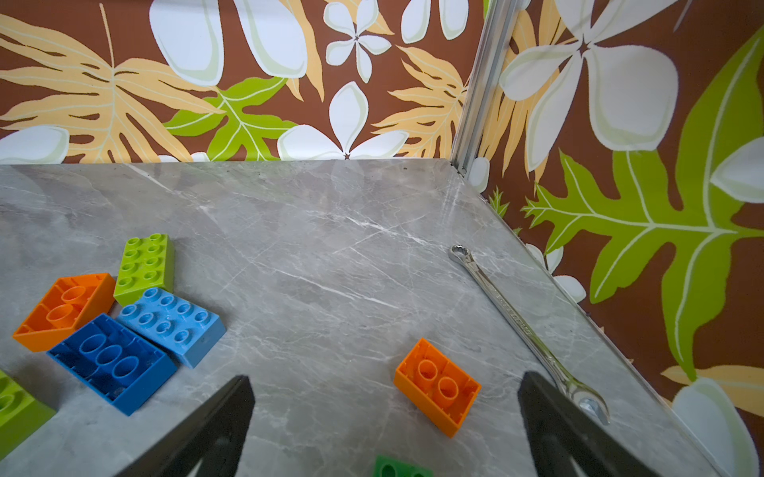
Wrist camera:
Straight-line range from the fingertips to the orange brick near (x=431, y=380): 9.6 cm.
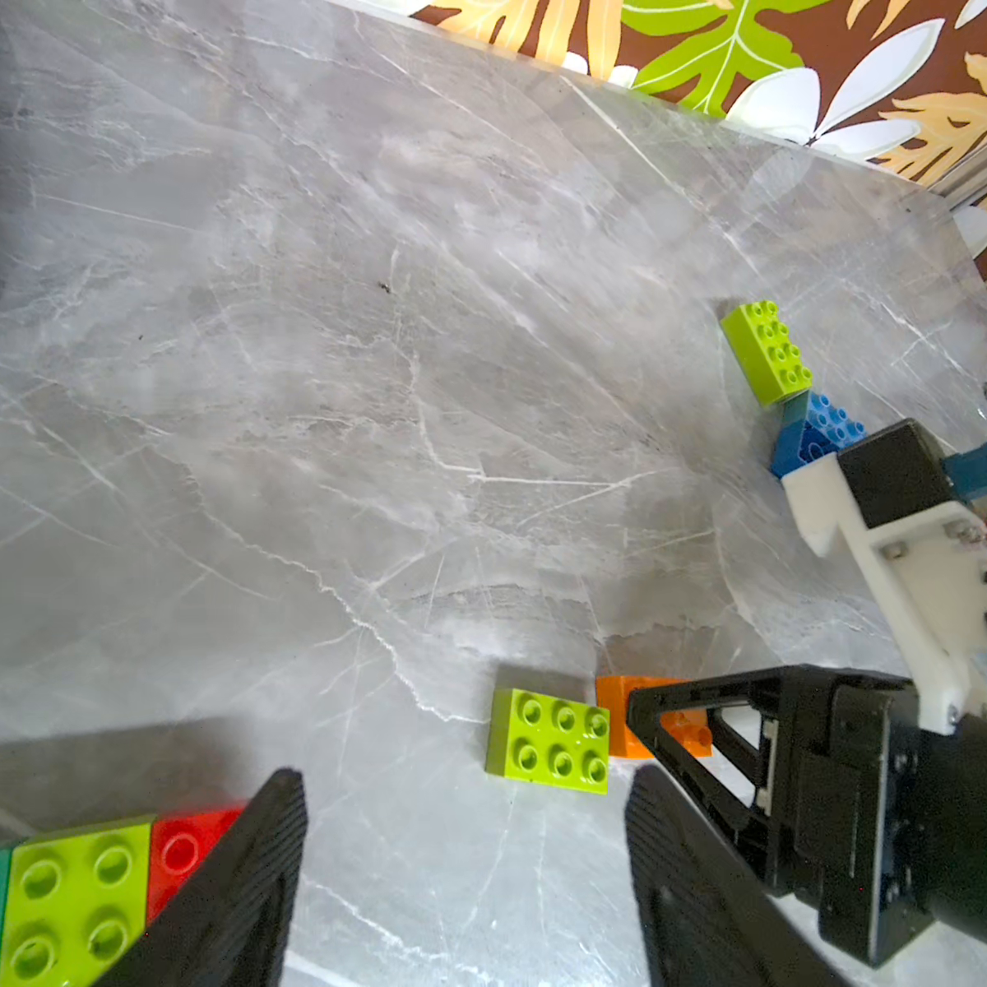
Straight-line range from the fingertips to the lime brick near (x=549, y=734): 14.4 cm.
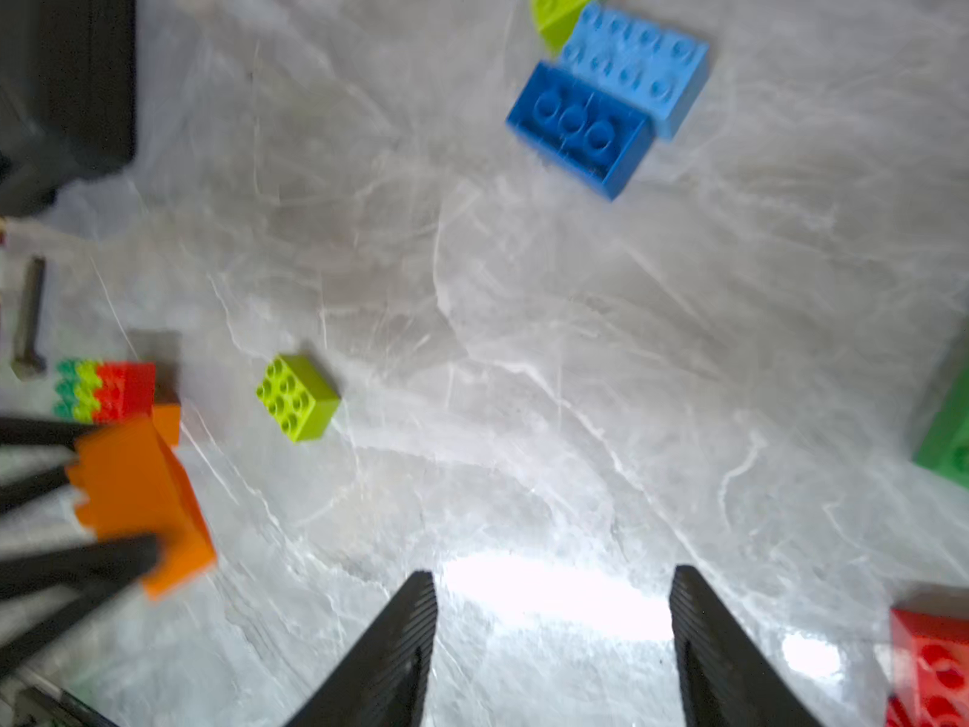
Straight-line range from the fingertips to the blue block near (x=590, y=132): 17.7 cm.
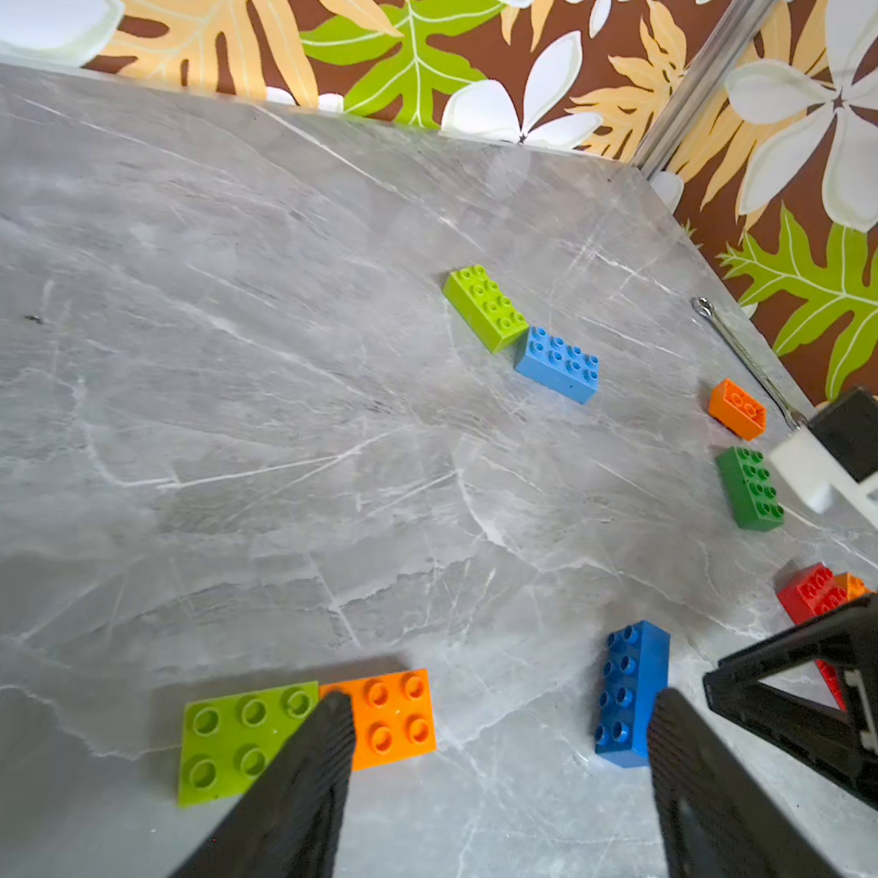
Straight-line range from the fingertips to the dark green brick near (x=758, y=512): 36.6 cm.
